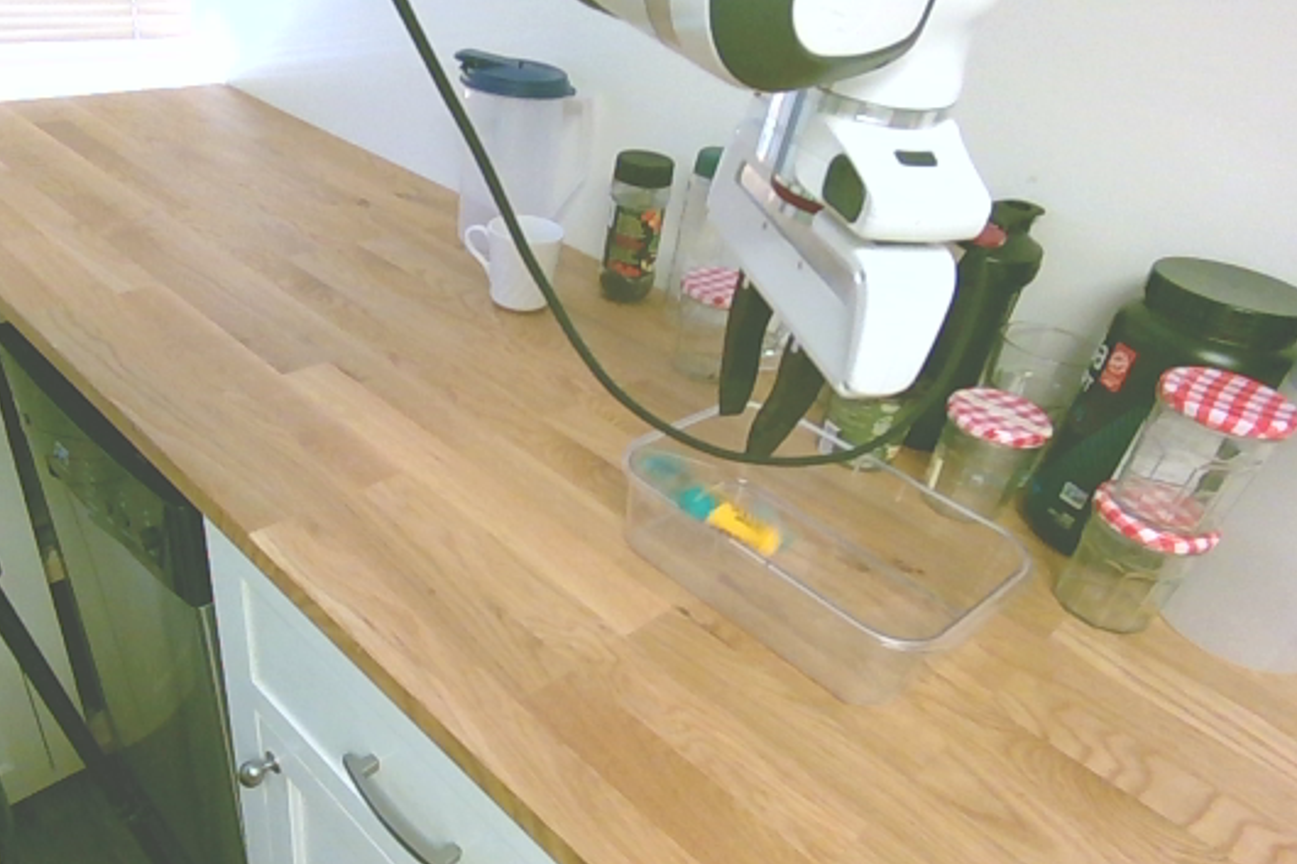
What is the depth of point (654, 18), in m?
0.413
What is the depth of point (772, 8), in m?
0.362
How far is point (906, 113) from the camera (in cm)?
44.1
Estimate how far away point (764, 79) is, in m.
0.391
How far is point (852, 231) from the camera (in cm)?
45.2
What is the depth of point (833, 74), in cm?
39.2
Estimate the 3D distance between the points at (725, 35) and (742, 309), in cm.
22.9
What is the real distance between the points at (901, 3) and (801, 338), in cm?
18.1
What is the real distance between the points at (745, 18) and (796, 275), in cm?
17.2
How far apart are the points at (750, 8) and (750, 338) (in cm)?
24.4
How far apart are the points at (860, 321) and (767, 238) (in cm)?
10.9
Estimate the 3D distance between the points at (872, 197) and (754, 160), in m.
0.143
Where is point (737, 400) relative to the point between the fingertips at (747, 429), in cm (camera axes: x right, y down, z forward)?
-0.5, -1.9, 0.5
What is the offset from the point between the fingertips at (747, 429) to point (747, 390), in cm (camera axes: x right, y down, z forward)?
0.0, -2.5, 0.1
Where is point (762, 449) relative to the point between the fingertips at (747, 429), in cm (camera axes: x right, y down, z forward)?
0.4, 1.5, -2.2
